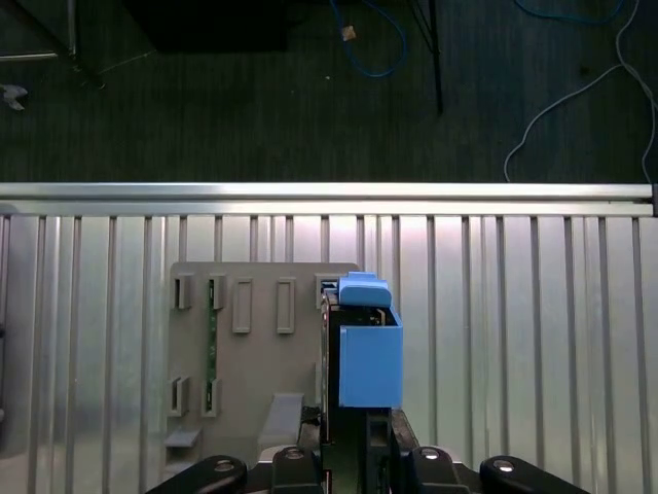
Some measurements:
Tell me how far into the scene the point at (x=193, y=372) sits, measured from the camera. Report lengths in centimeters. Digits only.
43.8
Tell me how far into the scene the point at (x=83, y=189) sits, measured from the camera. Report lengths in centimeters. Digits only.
45.3
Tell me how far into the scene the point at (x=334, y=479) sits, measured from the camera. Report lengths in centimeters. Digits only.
12.8
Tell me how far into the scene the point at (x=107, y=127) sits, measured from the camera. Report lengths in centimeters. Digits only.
128.4
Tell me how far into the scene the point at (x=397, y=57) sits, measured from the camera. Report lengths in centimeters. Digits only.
132.0
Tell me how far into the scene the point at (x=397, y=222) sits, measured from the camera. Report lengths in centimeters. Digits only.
46.4
